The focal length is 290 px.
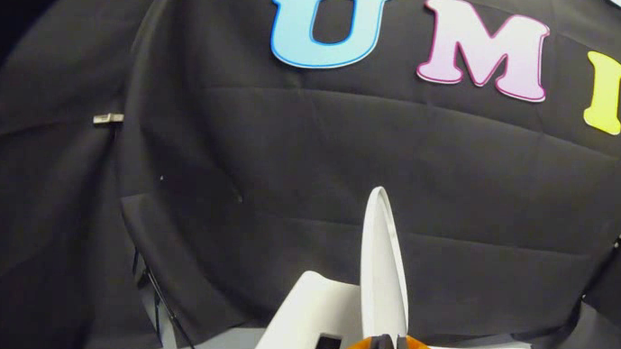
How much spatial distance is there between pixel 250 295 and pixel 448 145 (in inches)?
36.72

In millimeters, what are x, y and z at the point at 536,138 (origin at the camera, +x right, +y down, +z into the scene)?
(613, -145, 628)

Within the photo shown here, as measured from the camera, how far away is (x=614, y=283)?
54.4 cm

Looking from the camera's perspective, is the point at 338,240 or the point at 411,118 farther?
the point at 338,240

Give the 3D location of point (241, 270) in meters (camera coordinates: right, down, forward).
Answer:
(-0.275, 0.385, 1.003)

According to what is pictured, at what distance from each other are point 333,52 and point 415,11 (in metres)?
0.273

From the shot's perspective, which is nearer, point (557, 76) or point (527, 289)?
point (557, 76)

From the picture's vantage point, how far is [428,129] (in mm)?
722

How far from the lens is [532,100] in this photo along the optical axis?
61.1 cm

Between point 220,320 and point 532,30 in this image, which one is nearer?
point 532,30

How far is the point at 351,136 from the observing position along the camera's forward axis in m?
0.785

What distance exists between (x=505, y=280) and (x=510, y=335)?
0.515 meters

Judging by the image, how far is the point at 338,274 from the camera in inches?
35.54

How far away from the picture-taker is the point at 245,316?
3.552ft

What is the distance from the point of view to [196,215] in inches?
38.85

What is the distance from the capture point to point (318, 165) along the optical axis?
82.8 centimetres

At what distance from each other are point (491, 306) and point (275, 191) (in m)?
0.885
